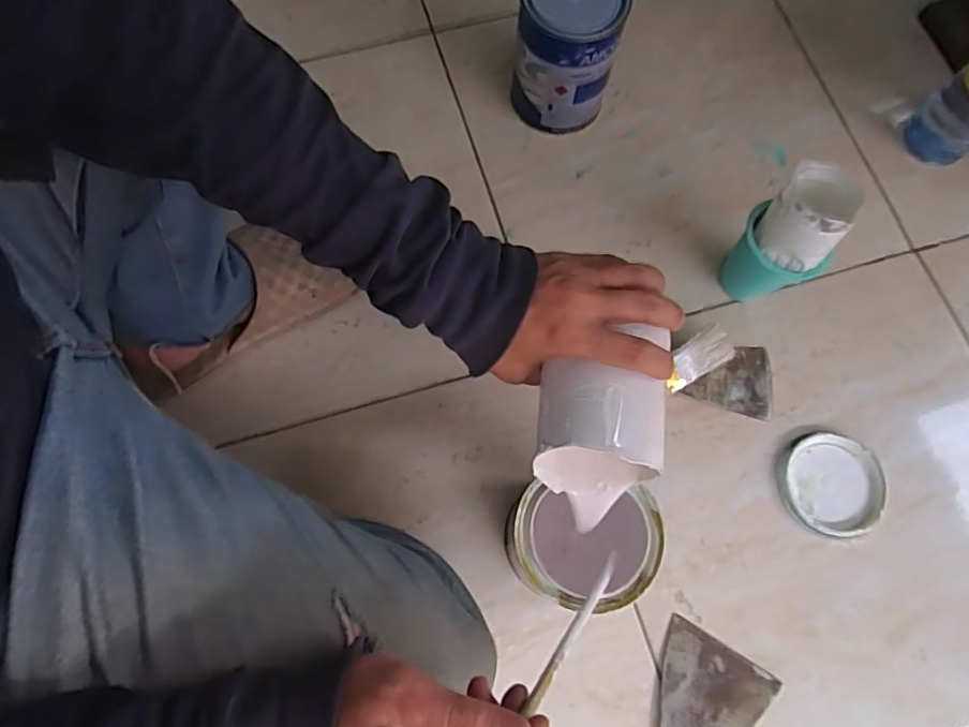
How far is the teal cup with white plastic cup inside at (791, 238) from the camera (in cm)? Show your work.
Endpoints: (828, 162), (740, 301)
True size ≈ 14.3 cm
Size in the image = sqrt((828 - 740)^2 + (301 - 162)^2) = 165 px
Focal length ≈ 600 px
Depth = focal length * true size / size in the image = 600 * 14.3 / 165 = 52.0 cm
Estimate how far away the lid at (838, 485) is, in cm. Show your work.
Endpoints: (777, 484), (886, 484)
True size ≈ 9.6 cm
Size in the image = 886 - 777 = 109 px
Depth = focal length * true size / size in the image = 600 * 9.6 / 109 = 52.8 cm
